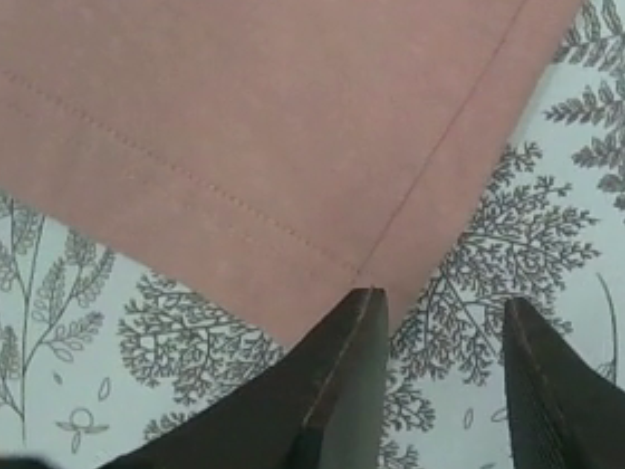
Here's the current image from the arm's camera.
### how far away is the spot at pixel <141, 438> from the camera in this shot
The spot at pixel <141, 438> sits about 231 millimeters away.

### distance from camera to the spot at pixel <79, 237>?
Somewhere near 217 millimeters.

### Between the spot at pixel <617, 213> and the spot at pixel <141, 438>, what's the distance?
roughly 131 millimeters

